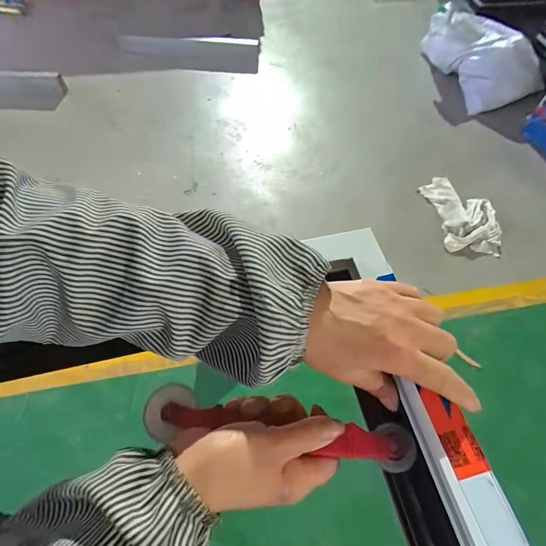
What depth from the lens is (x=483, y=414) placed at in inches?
45.97

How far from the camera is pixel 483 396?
115.7cm

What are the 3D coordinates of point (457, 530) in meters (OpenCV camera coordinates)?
(0.116, 0.162, 0.217)

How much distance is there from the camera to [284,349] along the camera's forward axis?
0.230 m

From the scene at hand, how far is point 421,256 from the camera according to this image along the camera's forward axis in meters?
1.444

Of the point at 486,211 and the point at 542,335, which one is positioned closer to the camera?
the point at 542,335

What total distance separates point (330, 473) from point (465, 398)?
0.358ft

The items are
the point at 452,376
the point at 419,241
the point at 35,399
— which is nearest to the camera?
the point at 452,376

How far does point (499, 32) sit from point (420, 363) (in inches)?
92.30

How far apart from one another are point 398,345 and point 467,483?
0.095m

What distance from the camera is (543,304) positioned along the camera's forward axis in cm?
128.0

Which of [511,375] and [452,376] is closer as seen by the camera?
[452,376]

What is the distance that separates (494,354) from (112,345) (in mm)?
1262

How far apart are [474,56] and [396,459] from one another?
2.352 m

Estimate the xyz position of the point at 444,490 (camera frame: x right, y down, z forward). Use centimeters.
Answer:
(11.1, 14.2, 22.4)

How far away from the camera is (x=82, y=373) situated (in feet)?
3.640

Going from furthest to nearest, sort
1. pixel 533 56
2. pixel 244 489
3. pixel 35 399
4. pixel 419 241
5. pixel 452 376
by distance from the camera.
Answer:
pixel 533 56
pixel 419 241
pixel 35 399
pixel 452 376
pixel 244 489

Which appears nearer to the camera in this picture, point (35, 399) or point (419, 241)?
point (35, 399)

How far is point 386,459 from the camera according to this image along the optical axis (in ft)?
0.798

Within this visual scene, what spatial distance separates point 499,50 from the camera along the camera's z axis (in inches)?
72.64

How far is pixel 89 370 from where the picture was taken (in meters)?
1.115

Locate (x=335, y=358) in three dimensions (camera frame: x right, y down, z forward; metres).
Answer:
(0.043, 0.059, 0.237)

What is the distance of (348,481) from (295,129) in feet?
5.407
